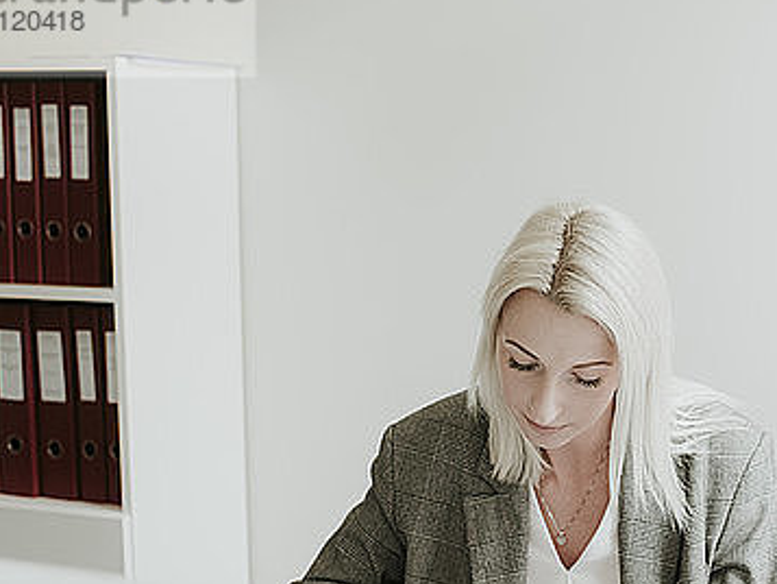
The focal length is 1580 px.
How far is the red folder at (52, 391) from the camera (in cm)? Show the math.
Opposite edges: (52, 305), (58, 498)
Physical size ≈ 38.0 cm
Apparent size = √((58 - 52)² + (498 - 305)²) = 193 px
Depth = focal length · physical size / apparent size = 1580 · 38.0 / 193 = 311.1 cm
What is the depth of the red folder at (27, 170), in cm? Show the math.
Opposite edges: (21, 82), (27, 283)
Physical size ≈ 38.8 cm
Apparent size = √((27 - 21)² + (283 - 82)²) = 201 px
Depth = focal length · physical size / apparent size = 1580 · 38.8 / 201 = 305.0 cm
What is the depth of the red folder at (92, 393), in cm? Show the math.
Opposite edges: (91, 306), (98, 504)
Physical size ≈ 38.5 cm
Apparent size = √((98 - 91)² + (504 - 306)²) = 198 px
Depth = focal length · physical size / apparent size = 1580 · 38.5 / 198 = 307.2 cm
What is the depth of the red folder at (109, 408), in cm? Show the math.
Opposite edges: (105, 306), (114, 505)
Physical size ≈ 38.6 cm
Apparent size = √((114 - 105)² + (505 - 306)²) = 199 px
Depth = focal length · physical size / apparent size = 1580 · 38.6 / 199 = 306.5 cm
